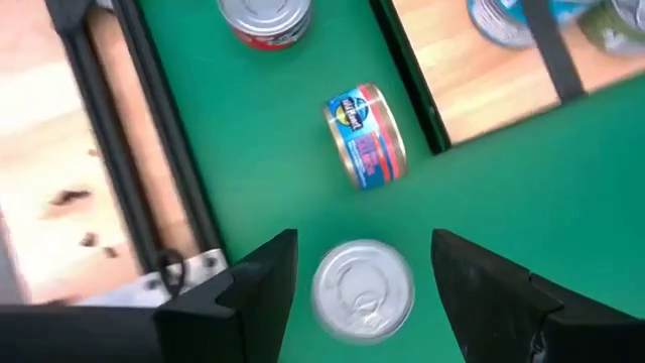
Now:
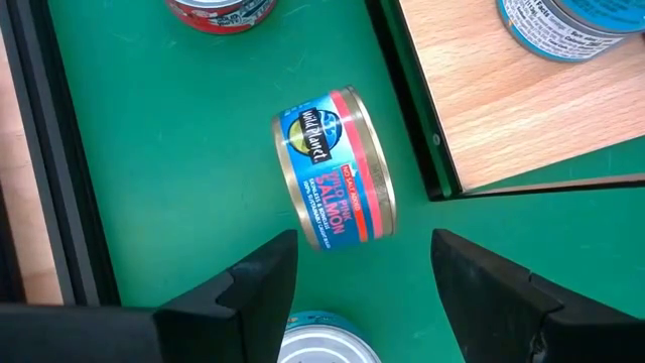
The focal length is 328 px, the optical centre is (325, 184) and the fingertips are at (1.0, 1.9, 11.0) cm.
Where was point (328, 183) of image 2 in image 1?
[363, 142]
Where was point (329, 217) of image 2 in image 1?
[365, 164]
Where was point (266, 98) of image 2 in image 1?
[311, 92]
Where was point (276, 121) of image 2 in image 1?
[325, 107]
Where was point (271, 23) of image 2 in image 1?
[309, 37]
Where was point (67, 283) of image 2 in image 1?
[196, 230]
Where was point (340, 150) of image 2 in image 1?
[368, 122]
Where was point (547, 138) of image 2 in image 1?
[512, 102]
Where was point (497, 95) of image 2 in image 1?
[473, 76]
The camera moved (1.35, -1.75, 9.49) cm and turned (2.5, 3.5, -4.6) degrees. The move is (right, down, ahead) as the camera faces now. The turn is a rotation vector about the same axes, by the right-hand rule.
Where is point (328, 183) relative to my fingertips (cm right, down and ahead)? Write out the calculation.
Match in image 1: (363, 142)
Lens distortion: small
Corrected for the turn = (363, 142) rotated by (-2.5, -3.5, 4.6) degrees = (345, 159)
Shift in y = 159 − 183 = -24 px
Pixels from centre = 159 − 184 = -25 px
Depth = (focal length × move down − pixels from centre × move ahead) / shift = (328 × (-1.75) − (-25) × 9.49) / (-24) = (-574 − (-237.25)) / (-24) = -336.75 / (-24) = 14.0 cm
Right of the camera = (x − centre x) × depth / focal length = (328 − 325) × 14.0 / 328 = 0.1 cm
Down from the camera = (y − centre y) × depth / focal length = (183 − 184) × 14.0 / 328 = 0.0 cm
From the fingertips = (right, down, depth) − fingertips = (0.1, 0.0, 14.0) − (1.0, 1.9, 11.0) = (-0.9, -1.9, 3.0) cm
Between the fingers? no
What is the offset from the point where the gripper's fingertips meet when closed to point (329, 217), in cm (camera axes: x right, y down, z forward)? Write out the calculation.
Match in image 1: (365, 164)
Lens distortion: small
Corrected for the turn = (365, 164) rotated by (-2.5, -3.5, 4.6) degrees = (346, 181)
Shift in y = 181 − 217 = -36 px
Pixels from centre = 181 − 184 = -3 px
Depth = (focal length × move down − pixels from centre × move ahead) / shift = (328 × (-1.75) − (-3) × 9.49) / (-36) = (-574 − (-28.47)) / (-36) = -545.53 / (-36) = 15.2 cm
Right of the camera = (x − centre x) × depth / focal length = (329 − 325) × 15.2 / 328 = 0.2 cm
Down from the camera = (y − centre y) × depth / focal length = (217 − 184) × 15.2 / 328 = 1.5 cm
From the fingertips = (right, down, depth) − fingertips = (0.2, 1.5, 15.2) − (1.0, 1.9, 11.0) = (-0.8, -0.4, 4.2) cm
Between the fingers? no
